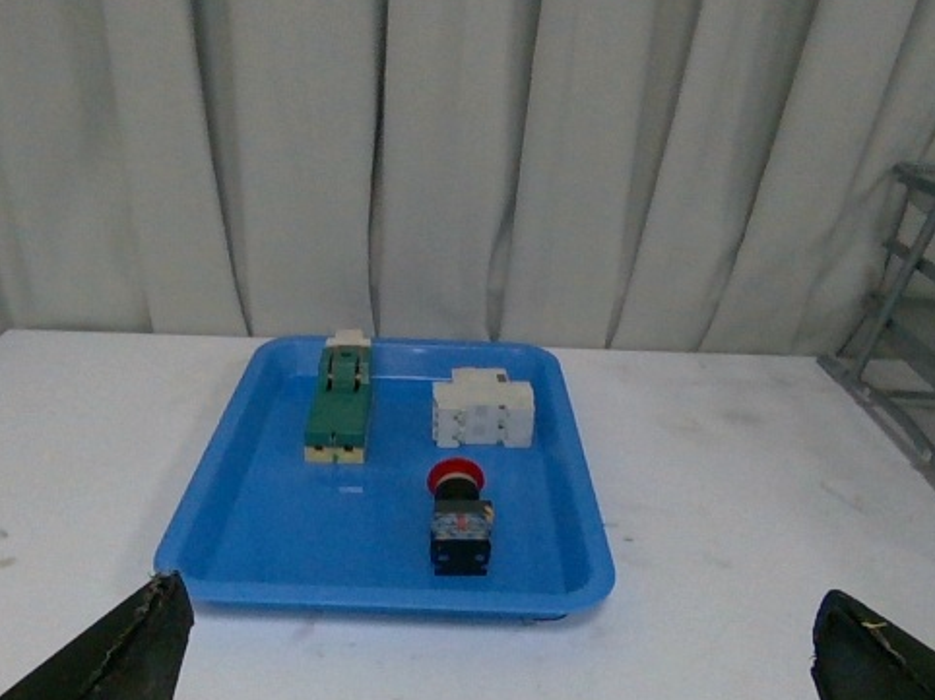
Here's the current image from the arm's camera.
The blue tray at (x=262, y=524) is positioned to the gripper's left.
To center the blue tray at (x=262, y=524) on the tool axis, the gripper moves 112 mm to the left and 250 mm down.
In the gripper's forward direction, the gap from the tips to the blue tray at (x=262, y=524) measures 337 mm.
